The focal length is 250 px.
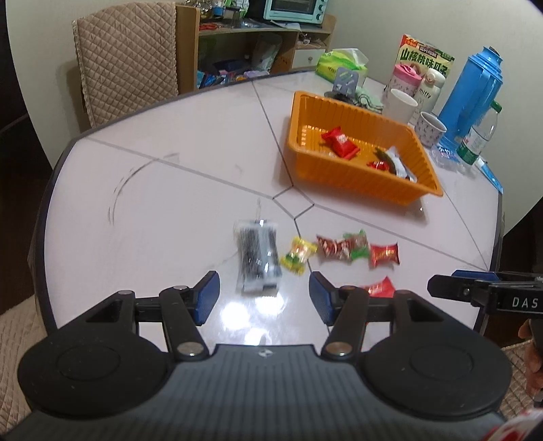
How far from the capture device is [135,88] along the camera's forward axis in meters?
0.882

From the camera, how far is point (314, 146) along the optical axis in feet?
1.502

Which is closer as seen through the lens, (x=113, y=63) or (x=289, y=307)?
(x=289, y=307)

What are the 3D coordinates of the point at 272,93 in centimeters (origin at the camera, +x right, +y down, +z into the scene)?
(1.8, -30.0, 57.8)

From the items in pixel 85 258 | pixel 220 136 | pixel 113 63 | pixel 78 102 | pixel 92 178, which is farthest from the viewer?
pixel 78 102

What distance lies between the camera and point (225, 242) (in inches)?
12.30

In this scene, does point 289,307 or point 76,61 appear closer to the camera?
point 289,307

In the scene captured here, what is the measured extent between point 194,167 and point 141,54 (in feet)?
2.684

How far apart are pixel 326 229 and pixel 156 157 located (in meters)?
0.289

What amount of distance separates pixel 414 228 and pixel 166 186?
0.405 metres

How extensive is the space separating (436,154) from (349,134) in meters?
0.256

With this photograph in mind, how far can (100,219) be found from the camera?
0.298 metres

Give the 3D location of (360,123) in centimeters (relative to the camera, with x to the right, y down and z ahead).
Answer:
(20.0, -19.0, 47.9)

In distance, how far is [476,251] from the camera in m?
0.373

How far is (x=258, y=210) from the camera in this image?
350 millimetres

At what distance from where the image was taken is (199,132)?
0.437m

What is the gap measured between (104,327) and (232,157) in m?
0.371

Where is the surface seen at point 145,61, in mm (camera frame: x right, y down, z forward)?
(-499, -639, 829)

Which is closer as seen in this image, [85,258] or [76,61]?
[85,258]

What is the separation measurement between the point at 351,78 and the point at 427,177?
342mm

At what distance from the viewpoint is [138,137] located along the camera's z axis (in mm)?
410

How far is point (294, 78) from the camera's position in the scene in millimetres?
670

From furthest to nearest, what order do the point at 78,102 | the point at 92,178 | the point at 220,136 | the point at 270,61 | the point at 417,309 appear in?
the point at 270,61, the point at 78,102, the point at 220,136, the point at 92,178, the point at 417,309
